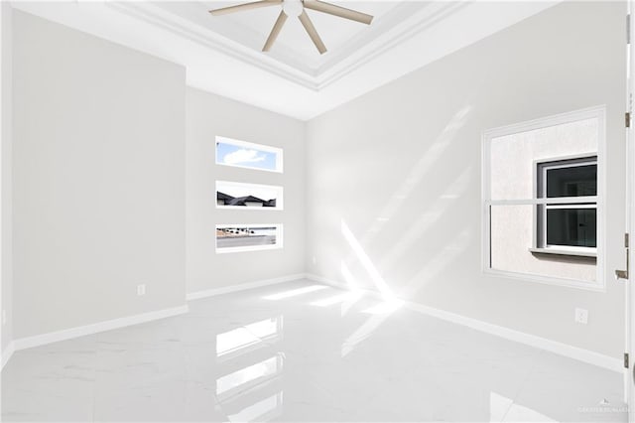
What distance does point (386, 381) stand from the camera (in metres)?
2.05

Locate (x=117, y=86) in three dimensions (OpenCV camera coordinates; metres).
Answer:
(-2.16, -1.35, 3.10)

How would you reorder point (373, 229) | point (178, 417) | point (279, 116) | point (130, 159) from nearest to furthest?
1. point (178, 417)
2. point (130, 159)
3. point (373, 229)
4. point (279, 116)

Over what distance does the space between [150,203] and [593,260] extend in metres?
4.77

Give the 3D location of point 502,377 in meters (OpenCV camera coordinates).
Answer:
(1.34, 1.21, 2.08)

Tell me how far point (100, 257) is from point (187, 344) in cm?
133

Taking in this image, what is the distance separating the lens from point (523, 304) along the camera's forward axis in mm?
2666

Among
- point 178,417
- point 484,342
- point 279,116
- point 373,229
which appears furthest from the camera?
point 279,116

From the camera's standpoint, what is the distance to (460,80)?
3166 millimetres

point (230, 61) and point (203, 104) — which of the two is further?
point (203, 104)

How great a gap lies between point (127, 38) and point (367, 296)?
430 centimetres

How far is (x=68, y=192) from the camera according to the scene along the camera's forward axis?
2.81 metres

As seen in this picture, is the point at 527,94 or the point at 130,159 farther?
the point at 130,159

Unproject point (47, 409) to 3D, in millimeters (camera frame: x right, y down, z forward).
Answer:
(-1652, 1209, 1748)

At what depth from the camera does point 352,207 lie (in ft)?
14.9

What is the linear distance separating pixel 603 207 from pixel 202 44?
402 centimetres

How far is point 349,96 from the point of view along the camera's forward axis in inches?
174

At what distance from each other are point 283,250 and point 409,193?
2.50 meters

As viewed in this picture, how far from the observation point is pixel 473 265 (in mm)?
3035

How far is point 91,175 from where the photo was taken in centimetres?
293

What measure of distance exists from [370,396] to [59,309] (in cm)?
297

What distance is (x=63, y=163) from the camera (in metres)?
2.79

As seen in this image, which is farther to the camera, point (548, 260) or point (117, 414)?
point (548, 260)
